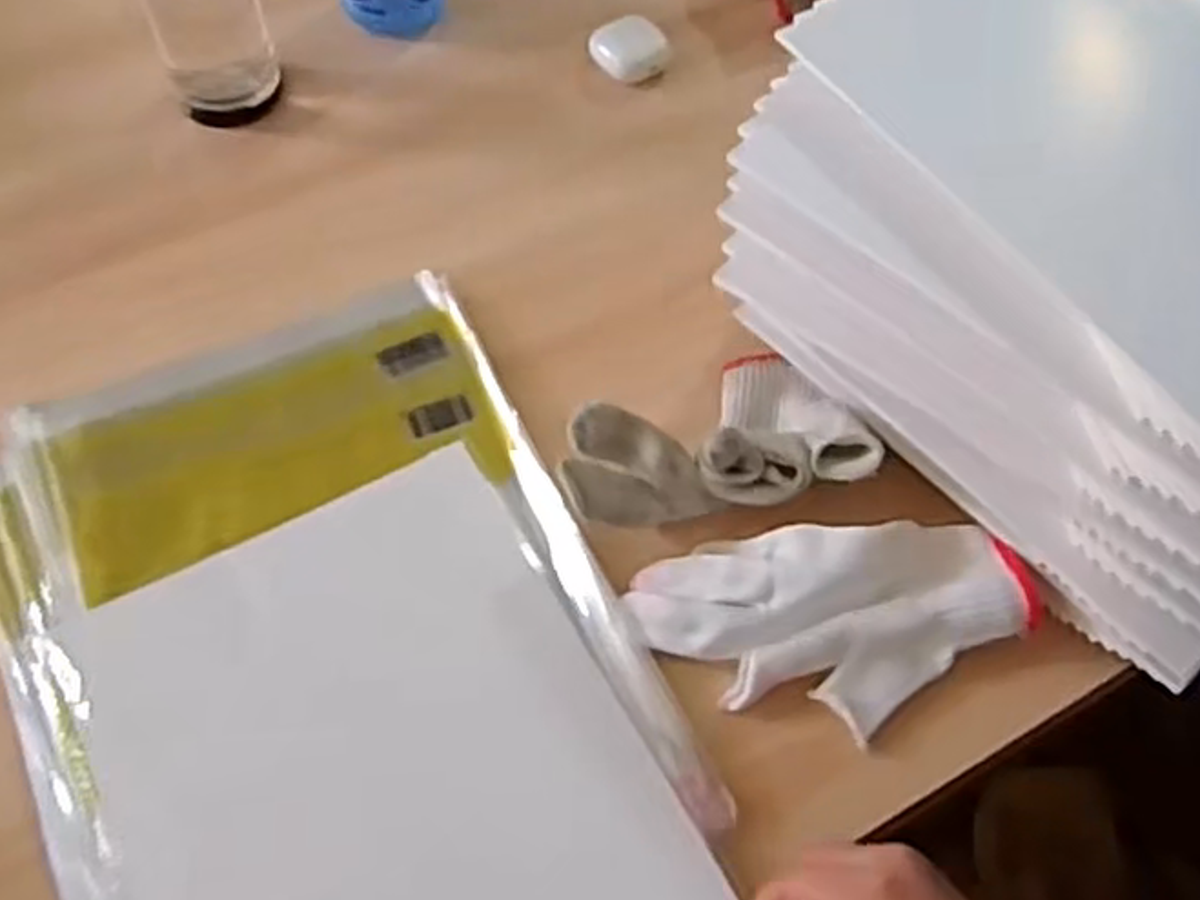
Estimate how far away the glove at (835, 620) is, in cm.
55.4
